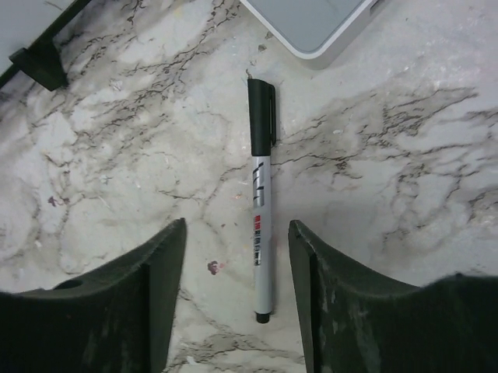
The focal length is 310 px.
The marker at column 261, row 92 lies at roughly 16.2 cm from the camera.
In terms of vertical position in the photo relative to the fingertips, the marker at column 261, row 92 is further up.
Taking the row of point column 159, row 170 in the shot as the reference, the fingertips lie below it.
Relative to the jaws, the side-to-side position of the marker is 1.2 cm right.
